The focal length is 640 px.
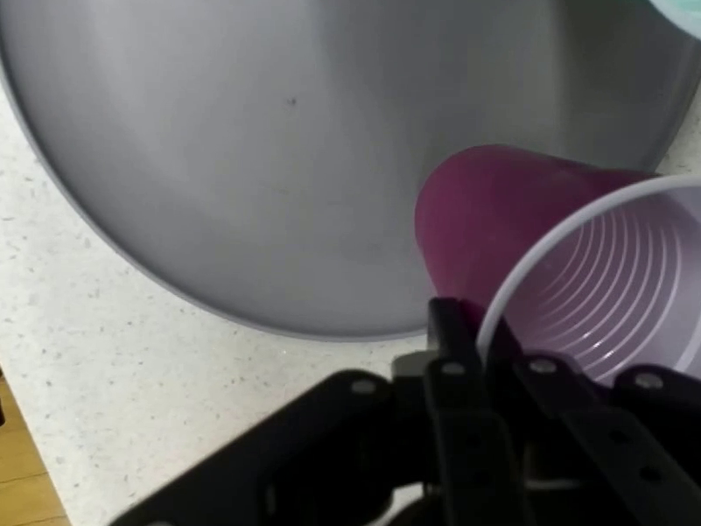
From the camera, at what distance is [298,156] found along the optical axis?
0.258 m

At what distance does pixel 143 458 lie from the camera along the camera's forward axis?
0.309 meters

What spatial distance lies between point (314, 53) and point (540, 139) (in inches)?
3.91

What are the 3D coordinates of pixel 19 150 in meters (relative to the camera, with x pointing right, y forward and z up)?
(-0.128, 0.248, 0.044)

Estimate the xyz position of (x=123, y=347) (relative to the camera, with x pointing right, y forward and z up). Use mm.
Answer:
(-102, 285, -38)

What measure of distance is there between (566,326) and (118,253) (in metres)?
0.170

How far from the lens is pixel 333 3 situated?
0.239 m

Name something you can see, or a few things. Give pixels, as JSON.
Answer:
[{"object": "purple cup", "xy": [494, 213]}]

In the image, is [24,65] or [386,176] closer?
[24,65]

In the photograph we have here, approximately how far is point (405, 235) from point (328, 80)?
2.88 inches

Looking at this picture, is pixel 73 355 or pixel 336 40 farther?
pixel 73 355

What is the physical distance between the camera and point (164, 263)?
0.262m

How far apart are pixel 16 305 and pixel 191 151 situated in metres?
0.103

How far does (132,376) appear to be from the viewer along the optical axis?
29.1cm

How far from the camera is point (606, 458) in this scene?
0.299 feet

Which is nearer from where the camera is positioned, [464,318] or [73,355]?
[464,318]

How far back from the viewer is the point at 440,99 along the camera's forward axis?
0.257 meters

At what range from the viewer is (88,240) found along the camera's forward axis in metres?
0.265
